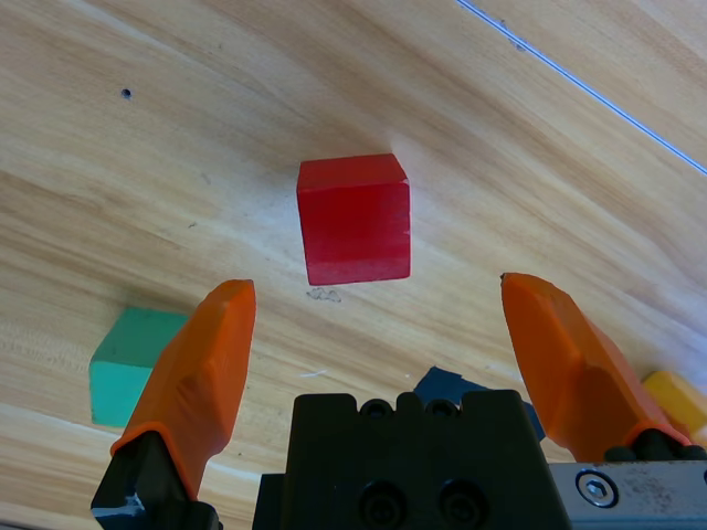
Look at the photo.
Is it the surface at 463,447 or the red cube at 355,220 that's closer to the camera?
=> surface at 463,447
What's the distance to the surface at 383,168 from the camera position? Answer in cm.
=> 16.9
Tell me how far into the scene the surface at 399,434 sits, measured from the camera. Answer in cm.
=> 7.1
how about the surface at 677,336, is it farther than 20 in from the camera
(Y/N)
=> N
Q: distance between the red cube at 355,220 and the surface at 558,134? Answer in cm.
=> 10.2
